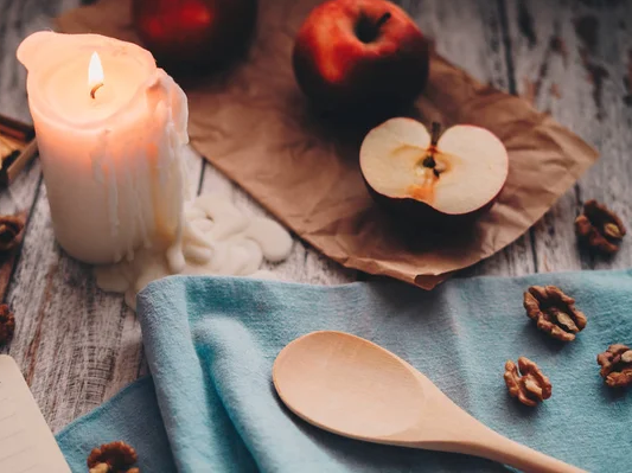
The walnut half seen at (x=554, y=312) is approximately 2.0 centimetres in width.
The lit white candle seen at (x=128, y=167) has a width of 7.4 centimetres.
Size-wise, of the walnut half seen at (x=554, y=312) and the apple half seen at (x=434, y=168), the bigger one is the apple half.
